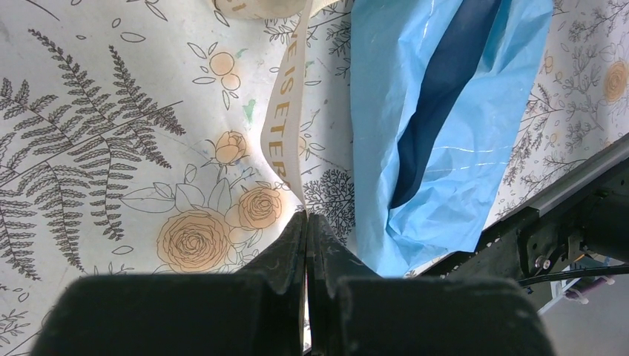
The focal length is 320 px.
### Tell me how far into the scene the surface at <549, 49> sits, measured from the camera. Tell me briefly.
Close to 262 millimetres.

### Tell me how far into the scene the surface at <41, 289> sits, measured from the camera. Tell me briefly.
Close to 154 millimetres.

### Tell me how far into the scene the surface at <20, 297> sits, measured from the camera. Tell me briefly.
Close to 152 millimetres.

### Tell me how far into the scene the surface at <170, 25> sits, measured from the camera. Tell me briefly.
Close to 152 millimetres.

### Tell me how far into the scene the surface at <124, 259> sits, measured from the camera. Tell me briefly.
Close to 166 millimetres.

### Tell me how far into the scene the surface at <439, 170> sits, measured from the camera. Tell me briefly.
Close to 191 millimetres.

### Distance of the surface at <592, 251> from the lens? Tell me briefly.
It's about 316 millimetres away.

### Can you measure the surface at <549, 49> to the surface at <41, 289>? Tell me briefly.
381 millimetres or so.

